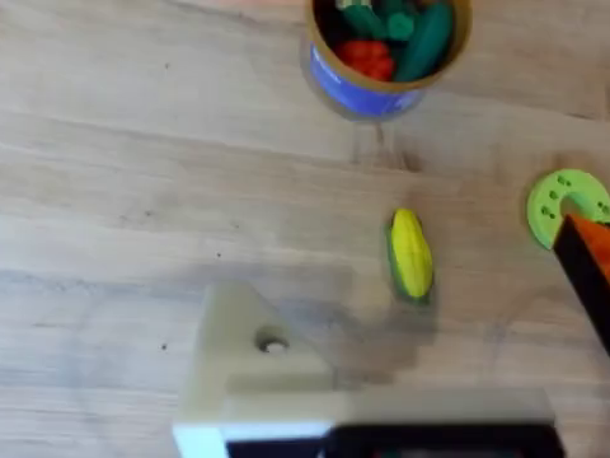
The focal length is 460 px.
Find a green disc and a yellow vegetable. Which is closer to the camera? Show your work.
Green disc: at (566, 201), depth: about 48.4 cm
Yellow vegetable: at (411, 252), depth: about 42.2 cm
Compare the depths: 42.2 < 48.4
Closer to the camera: yellow vegetable
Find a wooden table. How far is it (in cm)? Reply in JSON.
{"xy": [88, 191], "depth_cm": 40.7}
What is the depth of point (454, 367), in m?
0.440
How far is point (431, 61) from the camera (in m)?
0.419
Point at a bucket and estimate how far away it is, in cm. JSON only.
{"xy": [370, 84], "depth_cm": 39.7}
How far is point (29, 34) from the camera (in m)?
0.428
